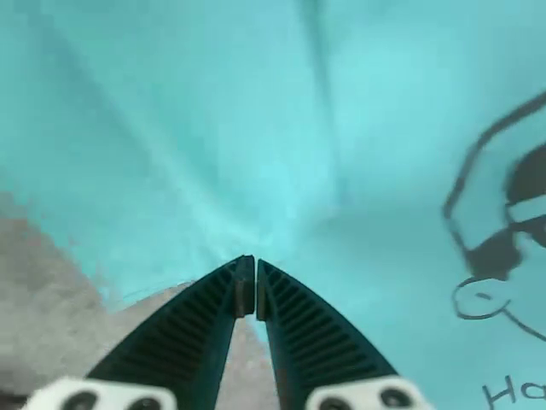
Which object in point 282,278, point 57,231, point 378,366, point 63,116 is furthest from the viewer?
point 57,231

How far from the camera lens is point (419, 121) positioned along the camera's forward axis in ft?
0.454

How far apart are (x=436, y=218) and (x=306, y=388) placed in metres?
0.102

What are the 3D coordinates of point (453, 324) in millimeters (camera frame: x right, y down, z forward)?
(83, 57, 186)

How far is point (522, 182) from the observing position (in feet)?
0.485

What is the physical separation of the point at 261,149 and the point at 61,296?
132mm

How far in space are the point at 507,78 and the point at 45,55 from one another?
0.158 meters

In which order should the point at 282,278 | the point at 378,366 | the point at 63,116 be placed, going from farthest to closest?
the point at 63,116 → the point at 282,278 → the point at 378,366

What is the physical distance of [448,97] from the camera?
13.3 centimetres

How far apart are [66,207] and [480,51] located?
0.557ft

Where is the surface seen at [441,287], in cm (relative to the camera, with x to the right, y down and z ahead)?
(7.3, 3.7, 17.6)

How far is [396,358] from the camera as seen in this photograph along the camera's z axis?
0.662 ft

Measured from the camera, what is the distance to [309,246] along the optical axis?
169 mm

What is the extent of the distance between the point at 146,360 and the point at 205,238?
88 mm

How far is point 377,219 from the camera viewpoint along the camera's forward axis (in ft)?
0.525

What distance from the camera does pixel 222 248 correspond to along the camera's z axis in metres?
0.172

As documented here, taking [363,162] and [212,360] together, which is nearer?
[212,360]

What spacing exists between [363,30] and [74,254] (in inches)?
6.13

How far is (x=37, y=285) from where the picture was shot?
0.192m

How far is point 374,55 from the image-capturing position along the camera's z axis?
12.8 centimetres

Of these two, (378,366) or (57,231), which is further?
(57,231)

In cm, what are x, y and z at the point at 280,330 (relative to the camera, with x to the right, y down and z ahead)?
(0.0, 3.2, 9.9)

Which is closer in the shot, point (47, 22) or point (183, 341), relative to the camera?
point (183, 341)
